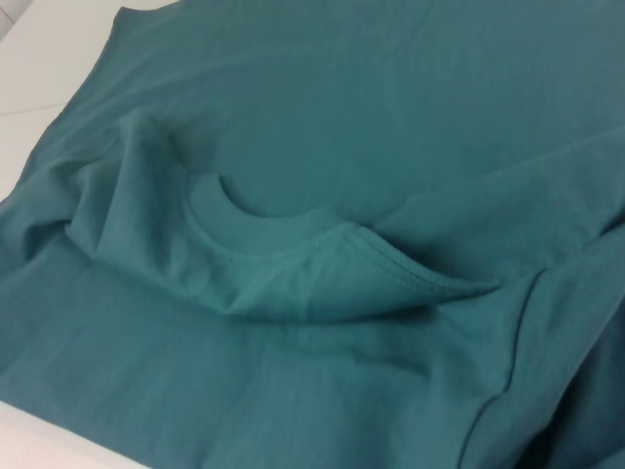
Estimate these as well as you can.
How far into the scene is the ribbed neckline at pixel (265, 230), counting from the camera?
0.35 m

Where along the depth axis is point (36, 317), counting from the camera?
0.40 m

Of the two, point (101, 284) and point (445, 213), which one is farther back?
Point (101, 284)

